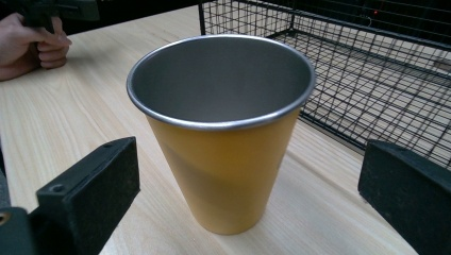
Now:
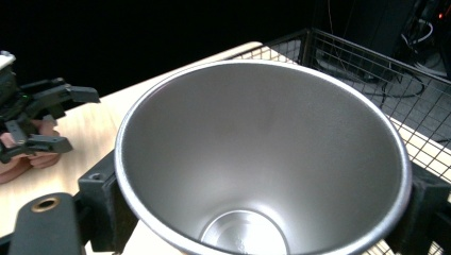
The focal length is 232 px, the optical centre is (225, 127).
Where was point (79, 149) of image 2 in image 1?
[84, 57]
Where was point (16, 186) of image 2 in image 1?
[22, 82]
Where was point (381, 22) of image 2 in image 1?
[332, 12]
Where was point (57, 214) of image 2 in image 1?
on the gripper
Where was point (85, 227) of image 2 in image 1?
on the gripper
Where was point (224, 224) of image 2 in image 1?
out of view
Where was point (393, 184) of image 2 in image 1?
on the gripper
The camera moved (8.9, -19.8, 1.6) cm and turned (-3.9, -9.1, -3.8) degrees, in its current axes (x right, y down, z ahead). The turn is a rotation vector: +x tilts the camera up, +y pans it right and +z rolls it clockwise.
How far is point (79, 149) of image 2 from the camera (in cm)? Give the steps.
Same point in image 1: (84, 57)
Lens distortion: small
Without the rotation = (84, 57) rotated by (3.9, 9.1, 3.8) degrees = (133, 38)
Shift in y = 38 - 149 = -111 px
Pixels from centre = 38 - 127 = -89 px
Depth = (focal length · move down - pixels from centre · move ahead) / shift = (232 · (-19.8) - (-89) · 1.6) / (-111) = (-4593.6 - (-142.4)) / (-111) = -4451.2 / (-111) = 40.1 cm
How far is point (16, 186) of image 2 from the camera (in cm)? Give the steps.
Same point in image 1: (22, 82)
Lens distortion: small
Without the rotation = (22, 82) rotated by (3.9, 9.1, 3.8) degrees = (80, 60)
Shift in y = 60 - 186 = -126 px
Pixels from centre = 60 - 127 = -67 px
Depth = (focal length · move down - pixels from centre · move ahead) / shift = (232 · (-19.8) - (-67) · 1.6) / (-126) = (-4593.6 - (-107.2)) / (-126) = -4486.4 / (-126) = 35.6 cm
